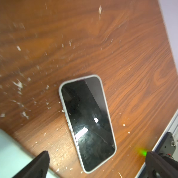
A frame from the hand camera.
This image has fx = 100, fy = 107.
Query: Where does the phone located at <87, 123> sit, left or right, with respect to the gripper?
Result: left
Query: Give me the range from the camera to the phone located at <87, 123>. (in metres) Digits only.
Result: 0.178
